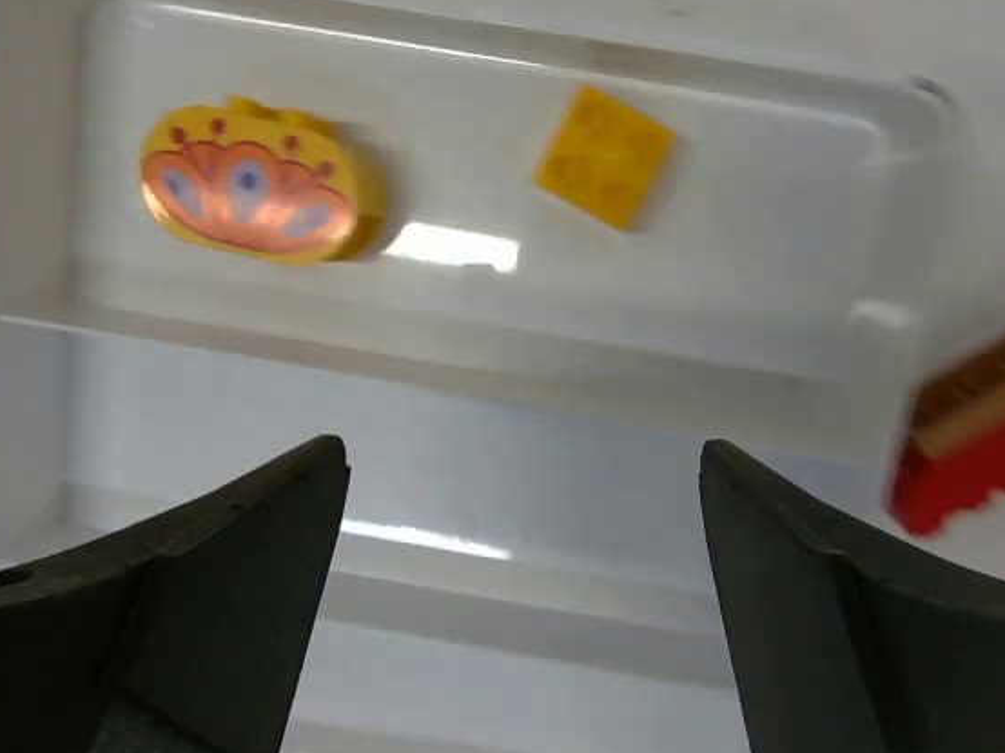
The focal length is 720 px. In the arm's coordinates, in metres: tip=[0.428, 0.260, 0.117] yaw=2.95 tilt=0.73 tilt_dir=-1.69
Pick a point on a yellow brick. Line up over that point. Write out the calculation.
Yellow brick: at (606, 158)
Going straight down, the gripper lands at: (548, 385)
Error right in the picture ≈ 0.018 m
Error up in the picture ≈ 0.070 m
Picture right, in the arm's axes = (cos(yaw), sin(yaw)) = (cos(2.95), sin(2.95)) = (-0.982, 0.190)
Picture up, in the arm's axes = (-sin(yaw), cos(yaw)) = (-0.190, -0.982)
Move = error right × picture right + error up × picture up = 0.018 × (-0.982, 0.190) + 0.070 × (-0.190, -0.982) = (-0.031, -0.065) m
New position = tip + move = (0.428, 0.260) + (-0.031, -0.065) = (0.397, 0.195) m
Length of the move = √((-0.031)² + (-0.065)²) = 0.072 m
Lined up already (within 0.02 m)? 0.072 ≥ 0.02, so no
